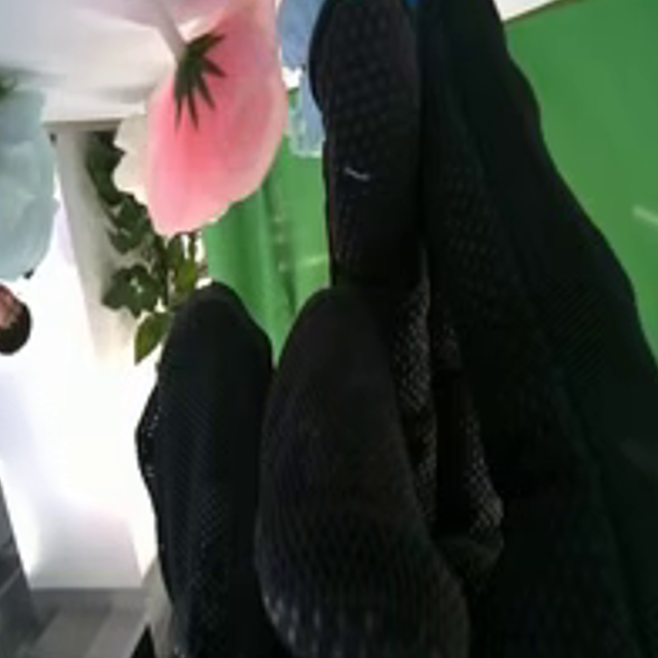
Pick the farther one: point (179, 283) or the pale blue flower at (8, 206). point (179, 283)
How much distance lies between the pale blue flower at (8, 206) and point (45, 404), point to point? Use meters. 3.19
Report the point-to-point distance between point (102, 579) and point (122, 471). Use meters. 0.55
